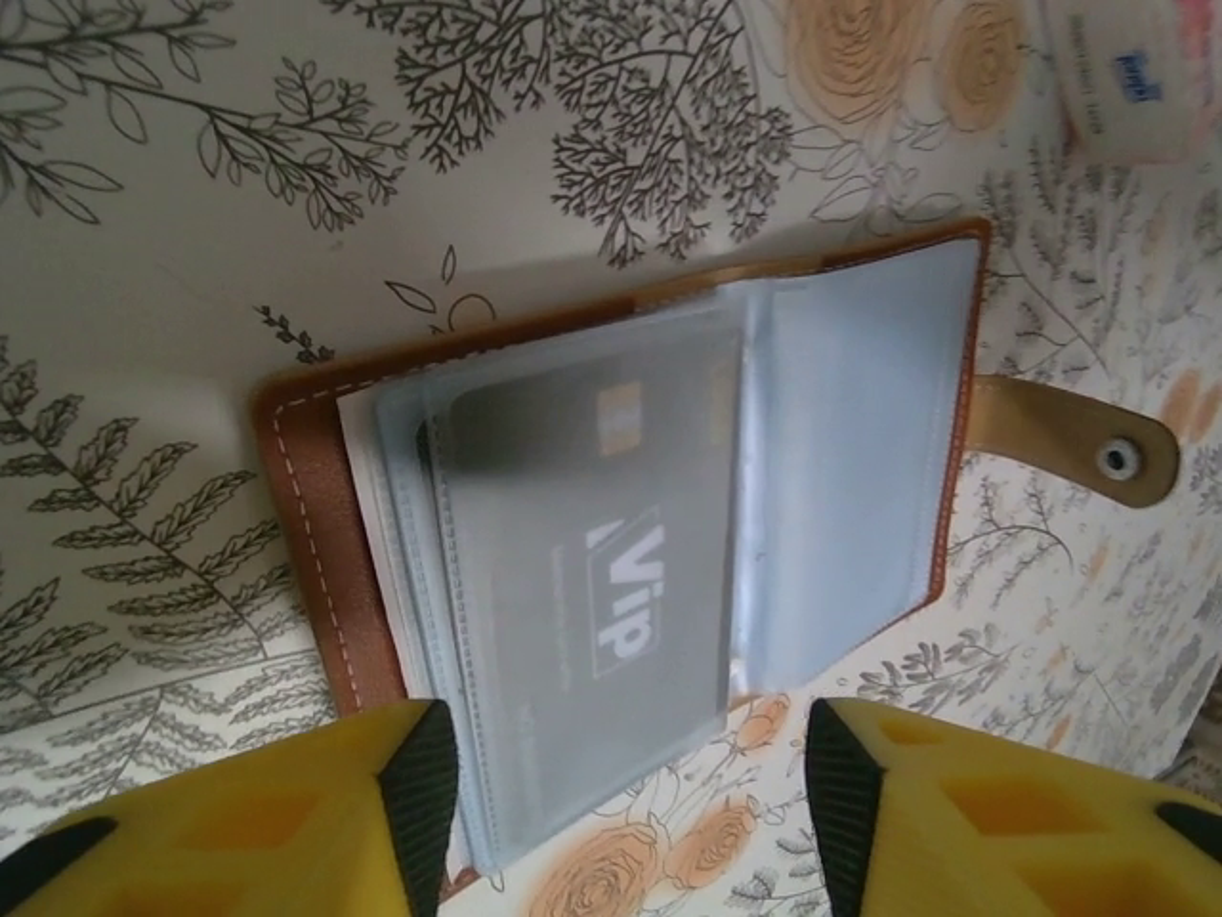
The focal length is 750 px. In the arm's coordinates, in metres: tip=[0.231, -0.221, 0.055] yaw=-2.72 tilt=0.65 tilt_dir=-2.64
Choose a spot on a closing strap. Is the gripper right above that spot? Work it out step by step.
Closing strap: at (1070, 440)
Spot straight below the gripper: (512, 621)
Error right in the image: about 0.139 m
Error up in the image: about 0.002 m
Image right, in the arm's axes = (cos(yaw), sin(yaw)) = (cos(-2.72), sin(-2.72)) = (-0.912, -0.409)
Image up, in the arm's axes = (-sin(yaw), cos(yaw)) = (0.409, -0.912)
Move = error right * image right + error up * image up = 0.139 * (-0.912, -0.409) + 0.002 * (0.409, -0.912) = (-0.126, -0.059) m
Target = tip + move = (0.231, -0.221) + (-0.126, -0.059) = (0.105, -0.280) m
Distance to move = sqrt((-0.126)^2 + (-0.059)^2) = 0.139 m
Lined up (within 0.02 m)? 0.139 >= 0.02, so no
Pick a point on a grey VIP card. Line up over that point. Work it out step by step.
Grey VIP card: at (594, 554)
Spot straight below the gripper: (512, 621)
Error right in the image: about 0.016 m
Error up in the image: about 0.007 m
Image right, in the arm's axes = (cos(yaw), sin(yaw)) = (cos(-2.72), sin(-2.72)) = (-0.912, -0.409)
Image up, in the arm's axes = (-sin(yaw), cos(yaw)) = (0.409, -0.912)
Move = error right * image right + error up * image up = 0.016 * (-0.912, -0.409) + 0.007 * (0.409, -0.912) = (-0.012, -0.013) m
Target = tip + move = (0.231, -0.221) + (-0.012, -0.013) = (0.219, -0.234) m
Distance to move = sqrt((-0.012)^2 + (-0.013)^2) = 0.018 m
Lined up before moving (within 0.02 m)? 0.018 < 0.02, so yes
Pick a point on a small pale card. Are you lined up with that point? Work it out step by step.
Small pale card: at (1127, 79)
Spot straight below the gripper: (512, 621)
Error right in the image: about 0.152 m
Error up in the image: about 0.080 m
Image right, in the arm's axes = (cos(yaw), sin(yaw)) = (cos(-2.72), sin(-2.72)) = (-0.912, -0.409)
Image up, in the arm's axes = (-sin(yaw), cos(yaw)) = (0.409, -0.912)
Move = error right * image right + error up * image up = 0.152 * (-0.912, -0.409) + 0.080 * (0.409, -0.912) = (-0.106, -0.135) m
Target = tip + move = (0.231, -0.221) + (-0.106, -0.135) = (0.125, -0.356) m
Distance to move = sqrt((-0.106)^2 + (-0.135)^2) = 0.172 m
Lined up (within 0.02 m)? 0.172 >= 0.02, so no
